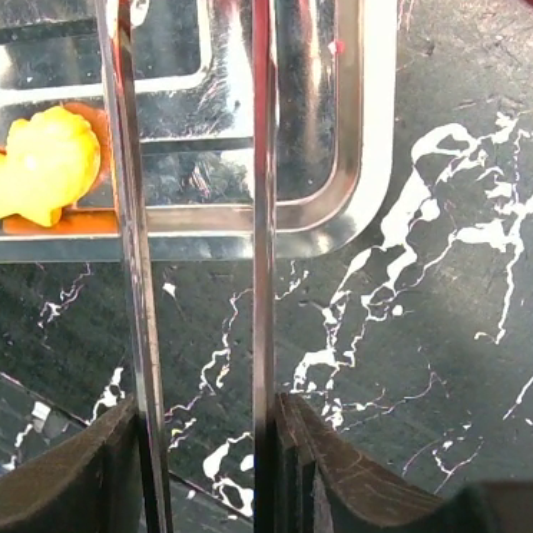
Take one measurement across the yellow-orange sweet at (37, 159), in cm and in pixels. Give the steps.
Physical size: about 4.1 cm
Endpoints: (23, 119), (59, 220)
Size in pixels = sqrt((59 - 23)^2 + (220 - 119)^2) = 107 px
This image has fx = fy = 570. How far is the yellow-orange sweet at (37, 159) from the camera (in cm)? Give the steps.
Distance = focal length * physical size / size in pixels = 570 * 4.1 / 107 = 21.8 cm
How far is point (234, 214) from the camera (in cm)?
22.6
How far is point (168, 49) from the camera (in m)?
0.204
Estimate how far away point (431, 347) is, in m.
0.240
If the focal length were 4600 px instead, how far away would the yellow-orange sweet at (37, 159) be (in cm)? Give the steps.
Distance = focal length * physical size / size in pixels = 4600 * 4.1 / 107 = 176.3 cm
